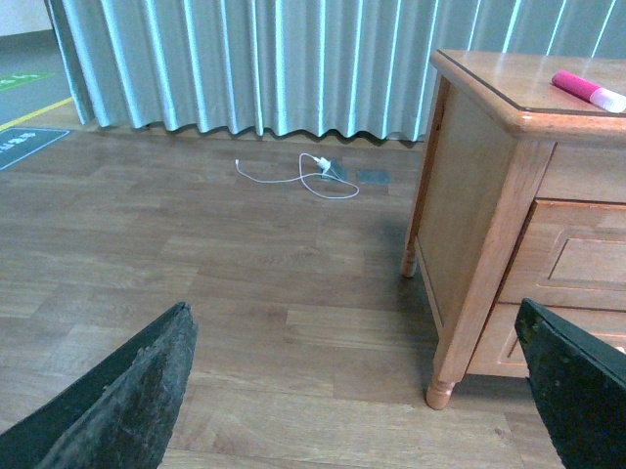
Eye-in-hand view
I can touch the pink marker with my fingertips by moving eleven inches right, zero inches up and thirteen inches forward.
